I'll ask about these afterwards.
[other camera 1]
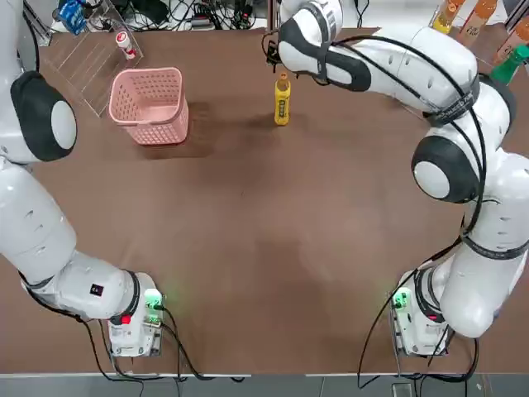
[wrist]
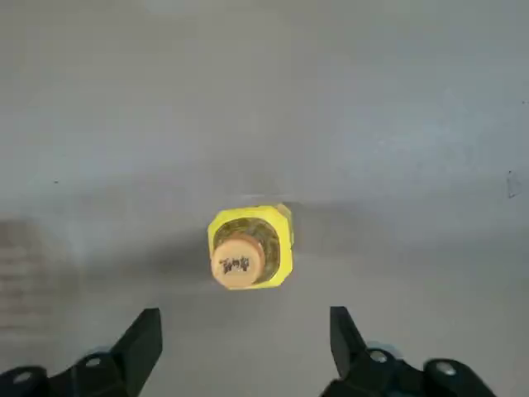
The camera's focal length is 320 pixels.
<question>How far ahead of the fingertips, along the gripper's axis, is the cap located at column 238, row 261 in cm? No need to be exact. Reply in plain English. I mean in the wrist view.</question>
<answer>Projected onto the approach axis, the distance from the fingertips to the cap located at column 238, row 261 comes to 3 cm.</answer>
